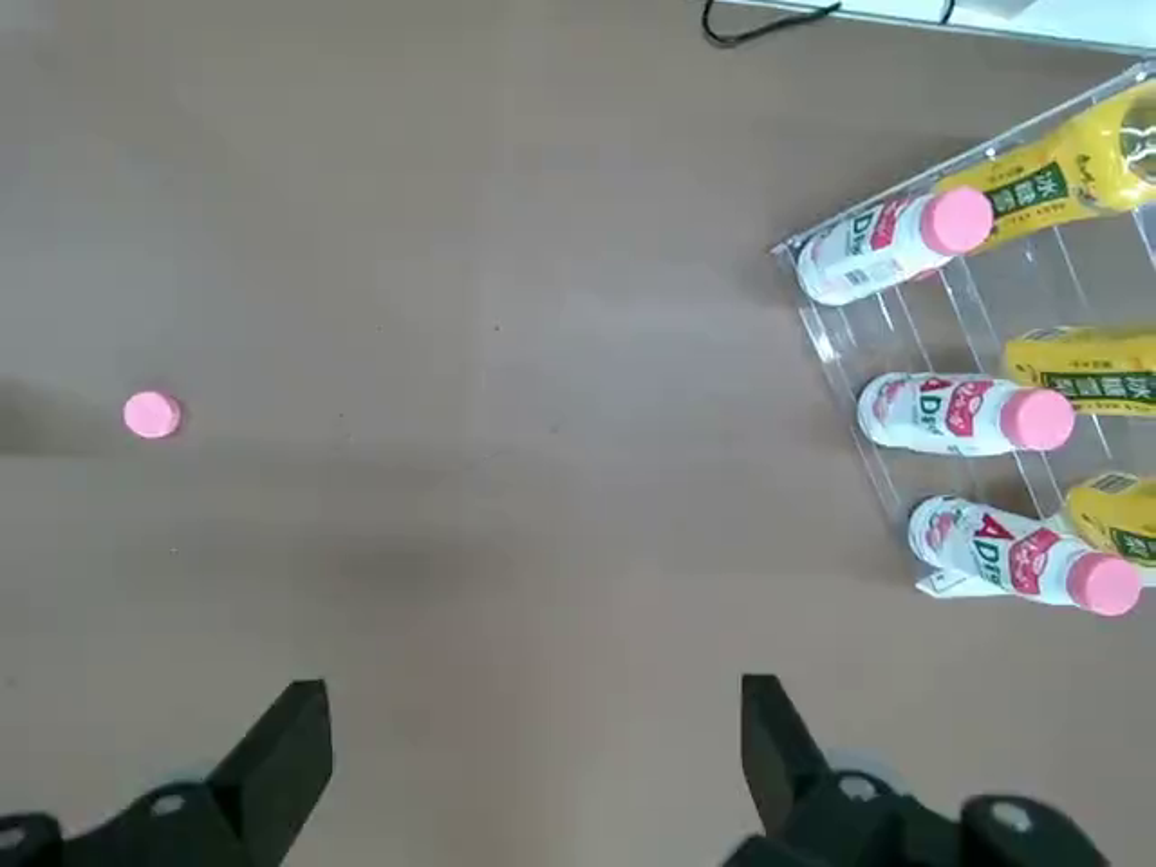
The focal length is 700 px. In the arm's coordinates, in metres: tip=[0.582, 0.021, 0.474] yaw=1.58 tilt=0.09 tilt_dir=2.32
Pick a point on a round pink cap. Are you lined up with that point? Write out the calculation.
Round pink cap: pixel (958, 221)
Where the gripper would land: (536, 471)
Error right in the image ~ 0.264 m
Error up in the image ~ 0.171 m
Image right, in the arm's axes = (cos(yaw), sin(yaw)) = (cos(1.58), sin(1.58)) = (-0.009, 1.000)
Image up, in the arm's axes = (-sin(yaw), cos(yaw)) = (-1.000, -0.009)
Move = error right * image right + error up * image up = 0.264 * (-0.009, 1.000) + 0.171 * (-1.000, -0.009) = (-0.173, 0.262) m
Target = tip + move = (0.582, 0.021) + (-0.173, 0.262) = (0.409, 0.283) m
Length of the move = sqrt((-0.173)**2 + 0.262**2) = 0.314 m
Lined up (within 0.02 m)? 0.314 >= 0.02, so no
